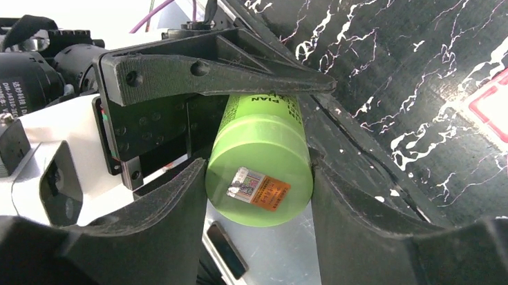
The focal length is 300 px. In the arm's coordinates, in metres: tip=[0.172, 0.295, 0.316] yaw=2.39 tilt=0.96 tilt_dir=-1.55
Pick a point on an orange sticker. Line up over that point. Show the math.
Orange sticker: at (272, 190)
Going straight down, the gripper lands at: (436, 95)
Error right in the image ≈ 0.016 m (measured parallel to the ground, though from here the point appears left of the landing spot)
Error up in the image ≈ -0.007 m
Image right, in the arm's axes = (cos(yaw), sin(yaw)) = (cos(2.39), sin(2.39)) = (-0.731, 0.683)
Image up, in the arm's axes = (-sin(yaw), cos(yaw)) = (-0.683, -0.731)
Move = error right · image right + error up · image up = 0.016 · (-0.731, 0.683) + (-0.007) · (-0.683, -0.731) = (-0.007, 0.016) m
New position = tip + move = (0.172, 0.295) + (-0.007, 0.016) = (0.165, 0.311) m
Length of the move = √((-0.007)² + 0.016²) = 0.017 m
Already lined up (within 0.02 m)? 0.017 < 0.02, so yes
